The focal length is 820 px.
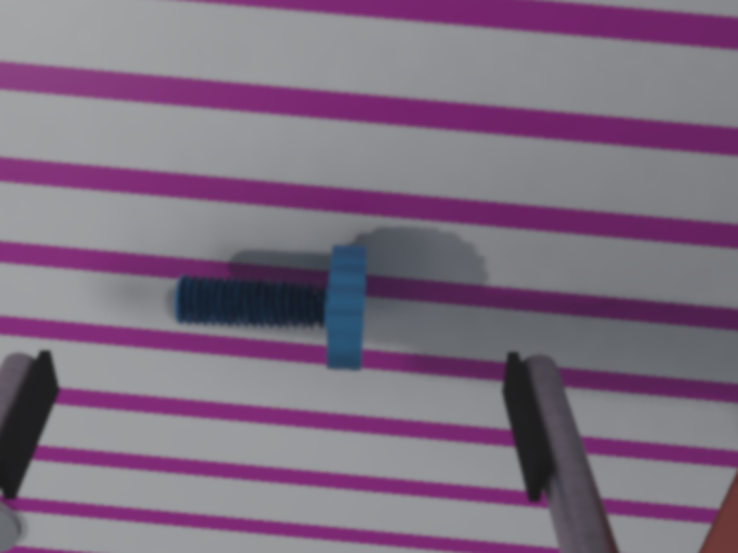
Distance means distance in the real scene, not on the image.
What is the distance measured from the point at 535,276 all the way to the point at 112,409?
4.03 inches

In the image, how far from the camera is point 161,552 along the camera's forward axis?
0.223m

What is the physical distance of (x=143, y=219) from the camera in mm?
163

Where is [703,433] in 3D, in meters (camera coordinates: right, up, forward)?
(0.076, -0.035, 0.194)

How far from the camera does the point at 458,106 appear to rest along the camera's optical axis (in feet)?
0.487

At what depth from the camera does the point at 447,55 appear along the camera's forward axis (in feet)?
0.469

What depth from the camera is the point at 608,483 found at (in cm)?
20.4

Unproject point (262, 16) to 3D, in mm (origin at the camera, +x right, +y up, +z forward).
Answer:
(-19, 45, 139)

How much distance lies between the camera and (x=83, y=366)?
0.186 meters

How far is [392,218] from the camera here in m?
0.162

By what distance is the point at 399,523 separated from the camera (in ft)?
0.703

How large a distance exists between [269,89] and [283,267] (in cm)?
3.9
